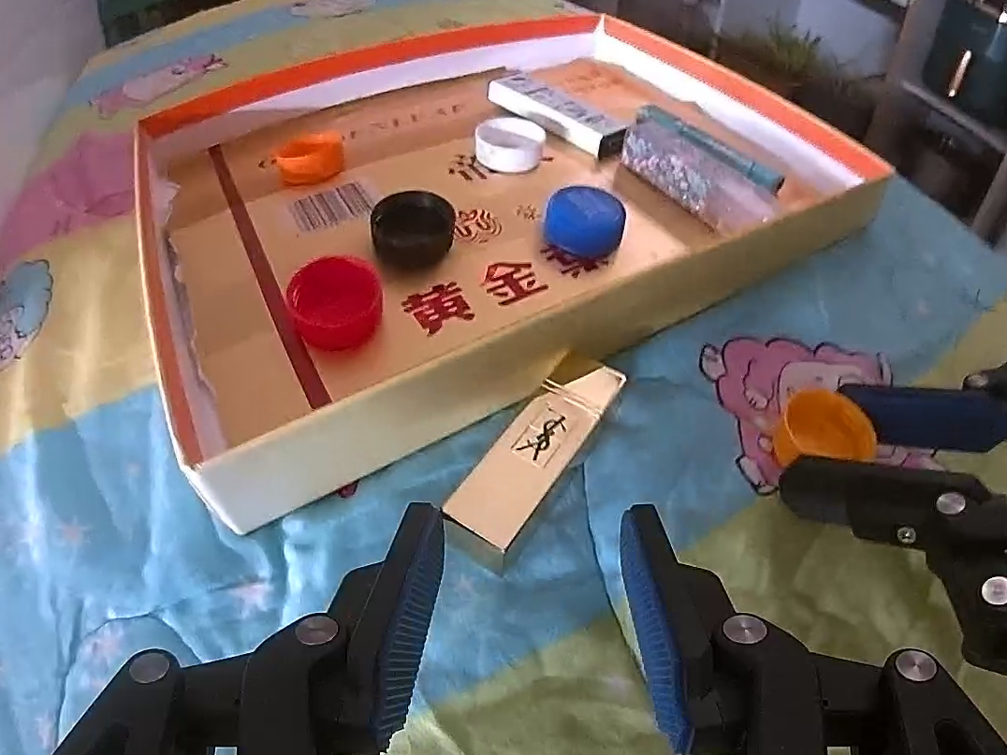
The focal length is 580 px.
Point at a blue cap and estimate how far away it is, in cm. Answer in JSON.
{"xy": [586, 219], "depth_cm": 20.3}
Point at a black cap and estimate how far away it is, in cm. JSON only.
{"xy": [413, 229], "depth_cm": 19.4}
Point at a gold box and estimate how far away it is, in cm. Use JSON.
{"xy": [537, 458], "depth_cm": 13.6}
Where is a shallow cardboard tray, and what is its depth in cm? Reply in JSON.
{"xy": [547, 337], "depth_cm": 14.8}
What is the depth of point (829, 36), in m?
1.288
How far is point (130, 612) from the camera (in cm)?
11.2
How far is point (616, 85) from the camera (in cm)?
32.4
